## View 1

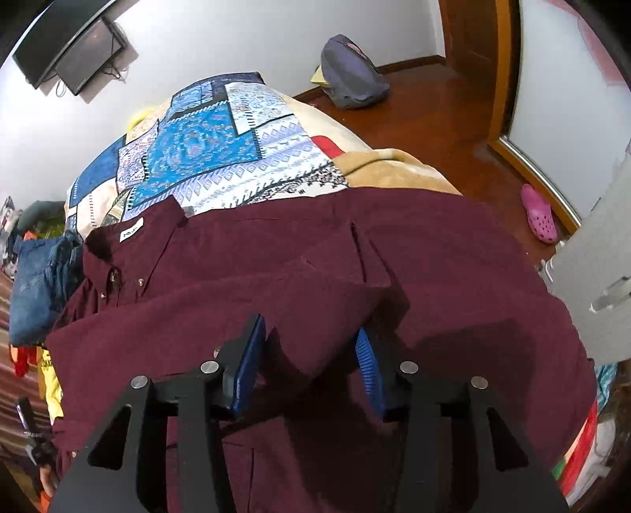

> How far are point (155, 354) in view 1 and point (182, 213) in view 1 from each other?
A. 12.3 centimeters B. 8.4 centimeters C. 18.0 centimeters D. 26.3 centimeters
C. 18.0 centimeters
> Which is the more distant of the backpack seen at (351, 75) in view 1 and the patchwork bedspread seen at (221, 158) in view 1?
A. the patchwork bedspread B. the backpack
B. the backpack
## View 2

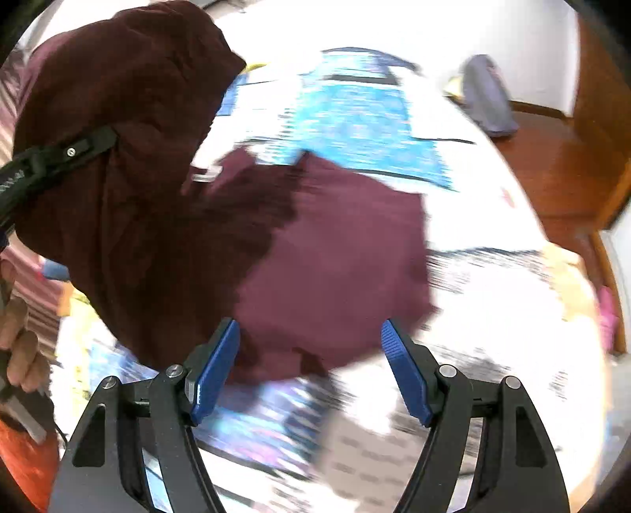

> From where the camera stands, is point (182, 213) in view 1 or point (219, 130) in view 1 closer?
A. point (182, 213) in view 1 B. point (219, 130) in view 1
A. point (182, 213) in view 1
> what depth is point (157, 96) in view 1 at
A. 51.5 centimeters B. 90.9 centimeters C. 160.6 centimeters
B. 90.9 centimeters
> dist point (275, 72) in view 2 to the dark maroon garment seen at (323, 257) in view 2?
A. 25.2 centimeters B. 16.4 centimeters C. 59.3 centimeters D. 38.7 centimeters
C. 59.3 centimeters
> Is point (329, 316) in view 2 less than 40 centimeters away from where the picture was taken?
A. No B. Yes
B. Yes
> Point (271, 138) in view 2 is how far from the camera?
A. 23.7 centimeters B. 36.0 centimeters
B. 36.0 centimeters
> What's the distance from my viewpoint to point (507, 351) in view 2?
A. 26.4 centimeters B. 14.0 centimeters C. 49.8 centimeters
B. 14.0 centimeters
